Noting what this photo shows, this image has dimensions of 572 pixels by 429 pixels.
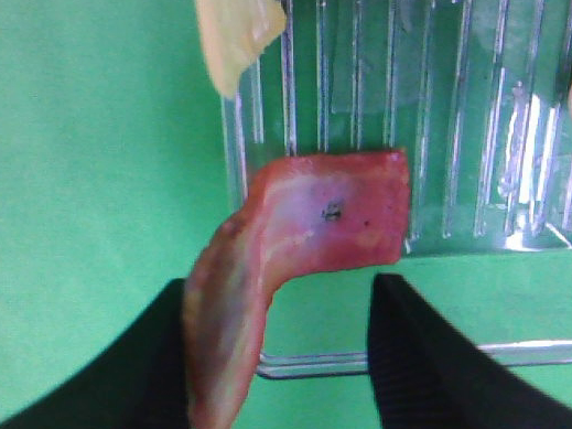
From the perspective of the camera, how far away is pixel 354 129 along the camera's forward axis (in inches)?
7.00

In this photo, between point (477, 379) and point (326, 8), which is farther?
point (326, 8)

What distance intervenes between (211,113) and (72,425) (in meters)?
0.120

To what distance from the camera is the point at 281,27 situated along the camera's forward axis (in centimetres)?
15.7

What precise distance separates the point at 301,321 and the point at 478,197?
79mm

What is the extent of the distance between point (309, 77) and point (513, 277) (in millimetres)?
108

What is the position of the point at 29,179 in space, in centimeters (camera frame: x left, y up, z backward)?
(8.5, 1.2, -18.0)

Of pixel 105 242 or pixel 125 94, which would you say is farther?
pixel 105 242

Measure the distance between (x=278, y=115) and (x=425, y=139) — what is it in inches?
1.97

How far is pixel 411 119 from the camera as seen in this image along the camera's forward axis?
0.177 meters

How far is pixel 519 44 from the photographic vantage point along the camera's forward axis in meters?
0.168

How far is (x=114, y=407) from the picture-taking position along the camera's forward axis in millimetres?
73

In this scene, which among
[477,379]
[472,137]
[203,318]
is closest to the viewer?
[477,379]

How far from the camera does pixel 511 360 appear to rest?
223mm

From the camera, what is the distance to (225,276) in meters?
0.109

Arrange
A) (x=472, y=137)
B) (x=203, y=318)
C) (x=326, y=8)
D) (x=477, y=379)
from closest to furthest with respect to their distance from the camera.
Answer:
(x=477, y=379), (x=203, y=318), (x=326, y=8), (x=472, y=137)

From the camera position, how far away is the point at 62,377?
8.50 inches

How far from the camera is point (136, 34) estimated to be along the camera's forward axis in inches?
6.35

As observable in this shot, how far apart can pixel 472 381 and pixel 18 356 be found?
0.185 meters

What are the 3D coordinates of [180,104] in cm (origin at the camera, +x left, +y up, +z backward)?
(3.4, 3.5, -17.2)

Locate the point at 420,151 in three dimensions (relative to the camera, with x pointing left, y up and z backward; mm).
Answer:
(-45, 21, -183)

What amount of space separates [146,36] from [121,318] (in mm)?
104

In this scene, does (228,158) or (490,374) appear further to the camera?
(228,158)
